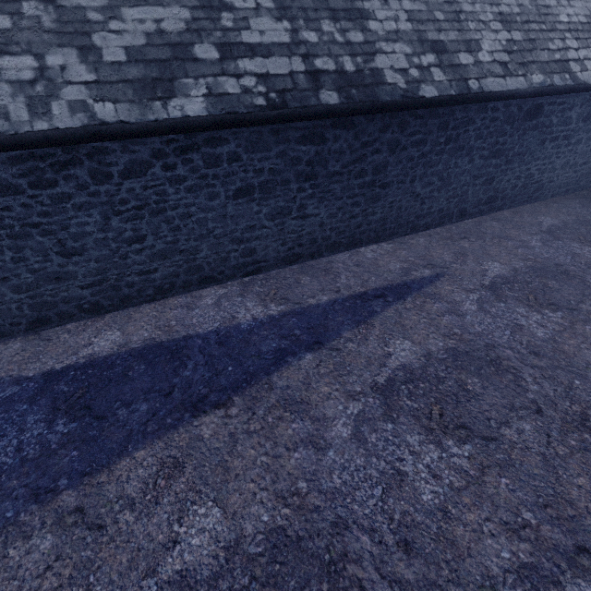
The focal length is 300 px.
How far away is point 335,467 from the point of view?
10.5ft

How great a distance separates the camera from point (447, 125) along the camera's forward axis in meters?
6.04

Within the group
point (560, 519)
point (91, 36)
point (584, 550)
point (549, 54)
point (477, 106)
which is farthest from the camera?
point (549, 54)

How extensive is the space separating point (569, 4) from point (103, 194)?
37.4 ft

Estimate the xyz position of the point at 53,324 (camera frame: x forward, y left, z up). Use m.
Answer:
(5.06, 4.15, -0.50)

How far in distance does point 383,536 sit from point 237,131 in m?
5.38

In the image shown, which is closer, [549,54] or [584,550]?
[584,550]

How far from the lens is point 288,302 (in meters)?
5.44

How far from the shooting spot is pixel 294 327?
16.1 ft

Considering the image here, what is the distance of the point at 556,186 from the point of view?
878cm

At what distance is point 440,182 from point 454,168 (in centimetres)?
43

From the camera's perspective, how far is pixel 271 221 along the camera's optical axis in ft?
18.5

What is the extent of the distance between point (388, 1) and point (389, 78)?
176 centimetres

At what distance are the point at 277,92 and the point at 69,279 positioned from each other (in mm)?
4413

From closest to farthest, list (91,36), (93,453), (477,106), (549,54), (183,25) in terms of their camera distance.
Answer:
1. (93,453)
2. (91,36)
3. (183,25)
4. (477,106)
5. (549,54)

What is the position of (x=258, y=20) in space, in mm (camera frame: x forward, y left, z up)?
(4711, 596, 4380)

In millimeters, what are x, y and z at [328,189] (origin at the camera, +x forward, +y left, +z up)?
(5758, -639, 2060)

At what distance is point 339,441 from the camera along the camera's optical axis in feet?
11.2

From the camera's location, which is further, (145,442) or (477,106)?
(477,106)

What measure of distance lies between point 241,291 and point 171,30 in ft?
13.5

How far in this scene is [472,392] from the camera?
3.86 meters

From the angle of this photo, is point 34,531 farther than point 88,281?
No

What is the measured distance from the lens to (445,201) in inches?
286
